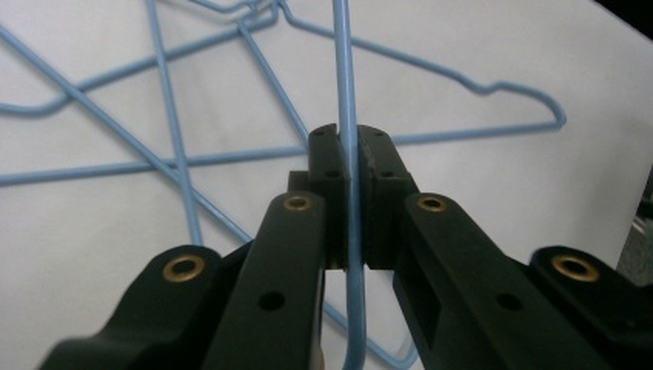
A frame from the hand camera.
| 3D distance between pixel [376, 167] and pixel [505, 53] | 251 mm |
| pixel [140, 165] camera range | 166 mm |
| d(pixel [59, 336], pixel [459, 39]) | 308 mm |
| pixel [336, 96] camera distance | 215 mm |
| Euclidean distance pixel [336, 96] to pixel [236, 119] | 66 mm |
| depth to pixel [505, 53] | 273 mm |
